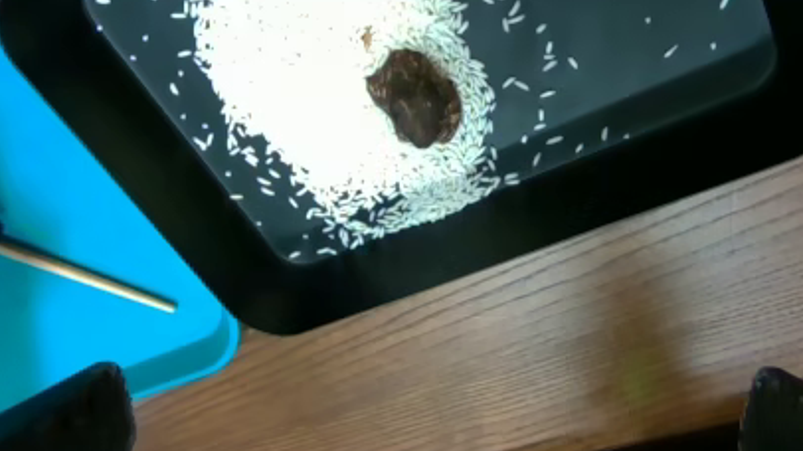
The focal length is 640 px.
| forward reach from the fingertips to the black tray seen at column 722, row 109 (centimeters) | 17.6 |
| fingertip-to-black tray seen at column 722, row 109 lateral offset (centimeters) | right 11.7 |
